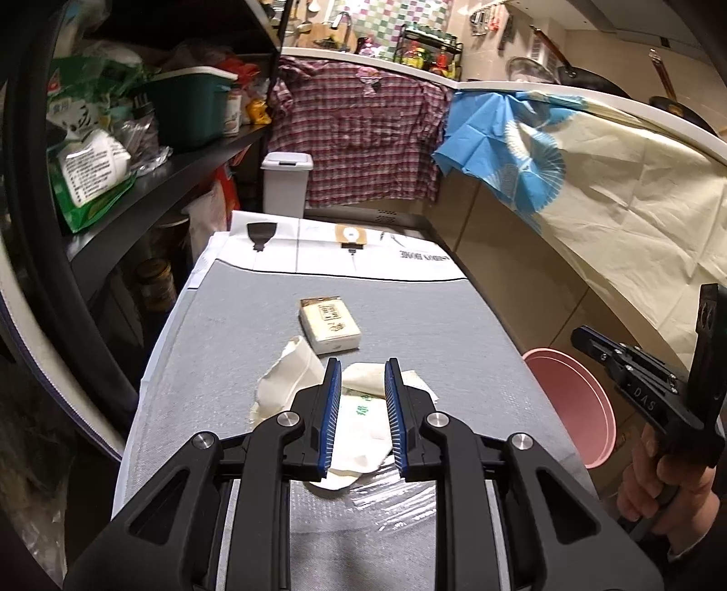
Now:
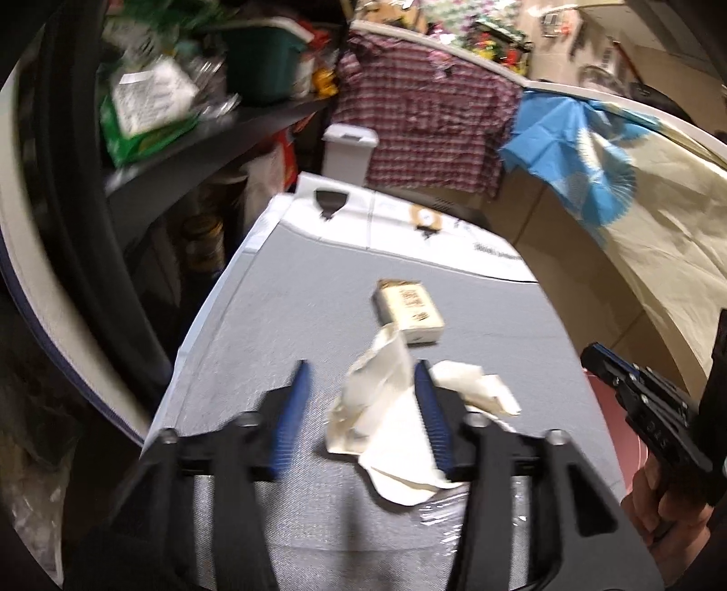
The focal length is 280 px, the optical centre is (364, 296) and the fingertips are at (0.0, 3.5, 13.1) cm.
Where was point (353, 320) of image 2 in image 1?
[281, 338]
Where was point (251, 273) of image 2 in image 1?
[192, 308]
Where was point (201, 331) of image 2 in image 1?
[158, 362]
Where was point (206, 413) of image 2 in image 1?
[164, 427]
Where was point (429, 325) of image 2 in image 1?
[345, 334]
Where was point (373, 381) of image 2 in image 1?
[285, 385]
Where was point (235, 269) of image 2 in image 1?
[181, 306]
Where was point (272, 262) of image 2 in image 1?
[211, 296]
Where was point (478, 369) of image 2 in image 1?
[385, 366]
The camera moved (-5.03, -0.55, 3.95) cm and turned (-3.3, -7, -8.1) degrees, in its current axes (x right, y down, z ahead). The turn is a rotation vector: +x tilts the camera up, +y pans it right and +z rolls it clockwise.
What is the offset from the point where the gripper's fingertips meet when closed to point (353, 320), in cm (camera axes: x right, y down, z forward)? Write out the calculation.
Same point in image 1: (281, 338)
Lens distortion: too large to triangulate
Estimated depth ~ 28.5 cm
Right of the camera = (x - centre x) * depth / focal length = (353 - 364) * 28.5 / 280 = -1.1 cm
Down from the camera = (y - centre y) * depth / focal length = (320 - 296) * 28.5 / 280 = 2.4 cm
From the fingertips = (right, down, depth) - fingertips = (-1.1, 2.4, 28.5) - (0.0, 3.5, 13.1) = (-1.1, -1.1, 15.4) cm
Would closing now pinch that exact spot? no
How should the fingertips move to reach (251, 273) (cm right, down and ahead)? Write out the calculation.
Same point in image 1: (192, 308)
Lens distortion: too large to triangulate
Estimated depth ~ 27.6 cm
Right of the camera ~ -11.8 cm
Down from the camera ~ -2.3 cm
From the fingertips = (right, down, depth) - fingertips = (-11.8, -2.3, 27.6) - (0.0, 3.5, 13.1) = (-11.8, -5.8, 14.5) cm
Would closing now pinch that exact spot? no
